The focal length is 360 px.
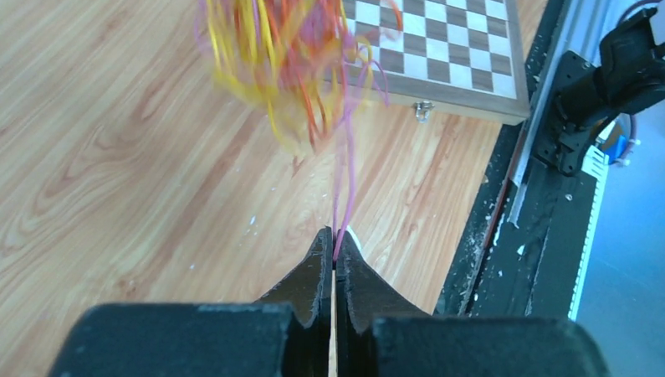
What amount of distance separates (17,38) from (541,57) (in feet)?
2.11

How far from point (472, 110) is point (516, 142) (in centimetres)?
8.4

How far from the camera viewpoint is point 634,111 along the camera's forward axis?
422 millimetres

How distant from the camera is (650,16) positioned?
0.37 meters

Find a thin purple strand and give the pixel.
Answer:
(342, 188)

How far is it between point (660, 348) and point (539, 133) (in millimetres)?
301

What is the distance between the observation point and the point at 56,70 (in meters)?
0.35

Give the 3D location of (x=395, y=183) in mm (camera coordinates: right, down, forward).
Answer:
(71, -5, 411)

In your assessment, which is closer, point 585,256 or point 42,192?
point 42,192

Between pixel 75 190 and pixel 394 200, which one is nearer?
pixel 75 190

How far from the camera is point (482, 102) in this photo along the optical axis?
446mm

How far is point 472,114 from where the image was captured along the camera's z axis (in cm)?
45.7

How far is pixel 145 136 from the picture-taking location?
1.170 feet

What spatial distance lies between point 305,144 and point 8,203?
0.27 metres

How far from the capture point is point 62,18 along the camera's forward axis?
369 millimetres

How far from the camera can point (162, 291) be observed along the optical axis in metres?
0.32

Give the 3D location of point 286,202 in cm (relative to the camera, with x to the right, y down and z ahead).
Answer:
(-4.7, 1.4, 37.3)

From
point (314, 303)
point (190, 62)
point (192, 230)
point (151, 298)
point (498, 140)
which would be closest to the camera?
point (314, 303)
